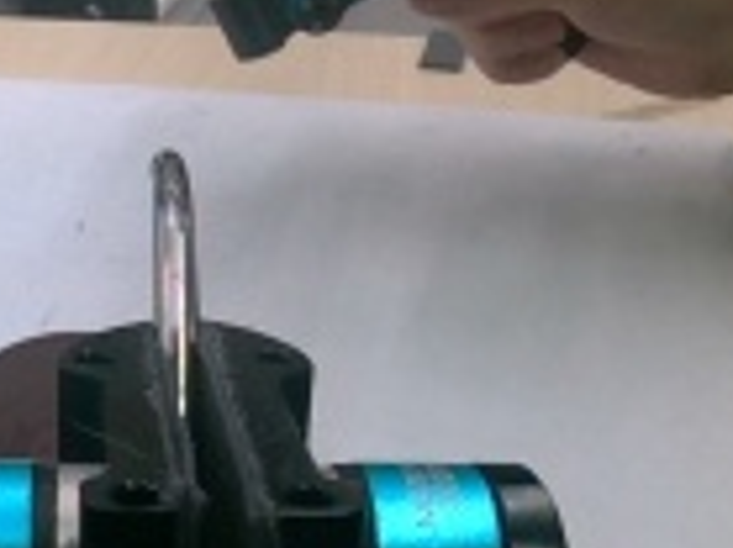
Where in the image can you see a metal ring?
(171, 276)

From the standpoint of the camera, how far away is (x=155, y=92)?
524mm

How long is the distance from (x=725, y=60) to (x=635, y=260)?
0.226ft

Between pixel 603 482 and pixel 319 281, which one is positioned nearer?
pixel 603 482

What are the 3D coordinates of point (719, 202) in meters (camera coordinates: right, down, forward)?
(0.124, -0.024, 0.472)

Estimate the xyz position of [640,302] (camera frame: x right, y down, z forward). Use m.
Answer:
(0.086, 0.011, 0.412)

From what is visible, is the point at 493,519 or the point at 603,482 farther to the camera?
the point at 603,482

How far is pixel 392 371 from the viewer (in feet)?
1.213

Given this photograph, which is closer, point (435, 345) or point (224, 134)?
point (435, 345)

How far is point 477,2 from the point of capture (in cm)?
38.6

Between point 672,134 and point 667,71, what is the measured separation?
96mm

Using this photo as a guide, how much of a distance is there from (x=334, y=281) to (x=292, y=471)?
32.3 centimetres

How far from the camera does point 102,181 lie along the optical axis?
0.456m

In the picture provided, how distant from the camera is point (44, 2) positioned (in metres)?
1.927

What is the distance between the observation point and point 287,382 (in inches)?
4.30

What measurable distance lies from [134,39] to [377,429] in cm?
33.6

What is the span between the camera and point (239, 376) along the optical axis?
10.6cm

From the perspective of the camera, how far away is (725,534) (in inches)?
12.81
